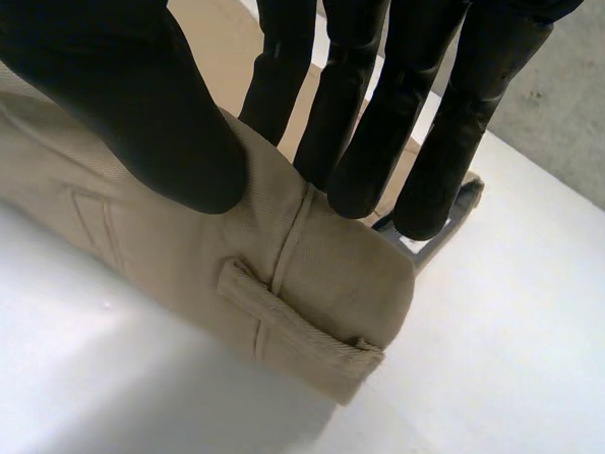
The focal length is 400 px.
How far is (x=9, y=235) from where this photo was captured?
186 mm

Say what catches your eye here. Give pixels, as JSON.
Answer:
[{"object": "shorts", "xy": [299, 282]}]

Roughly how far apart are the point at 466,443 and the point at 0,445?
0.671 feet

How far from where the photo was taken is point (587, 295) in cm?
37.1

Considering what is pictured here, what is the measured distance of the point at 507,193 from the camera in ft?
1.550

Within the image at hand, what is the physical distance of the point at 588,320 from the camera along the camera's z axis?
13.32 inches

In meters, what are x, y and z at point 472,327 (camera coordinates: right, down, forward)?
(0.113, 0.067, 0.268)

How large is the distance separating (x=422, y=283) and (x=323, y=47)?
0.436 m

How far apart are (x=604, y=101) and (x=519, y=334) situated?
0.435 metres

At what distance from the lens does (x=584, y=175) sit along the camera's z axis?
1.910ft

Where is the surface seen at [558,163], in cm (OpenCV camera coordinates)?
(37.9, -9.4, 59.5)

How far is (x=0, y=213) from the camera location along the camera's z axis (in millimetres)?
192

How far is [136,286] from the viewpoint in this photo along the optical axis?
19.1 centimetres

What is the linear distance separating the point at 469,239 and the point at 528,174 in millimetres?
281

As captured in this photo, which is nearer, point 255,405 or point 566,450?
point 255,405

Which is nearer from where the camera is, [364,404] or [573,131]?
[364,404]

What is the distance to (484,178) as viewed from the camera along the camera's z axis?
477 mm

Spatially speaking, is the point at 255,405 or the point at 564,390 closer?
the point at 255,405
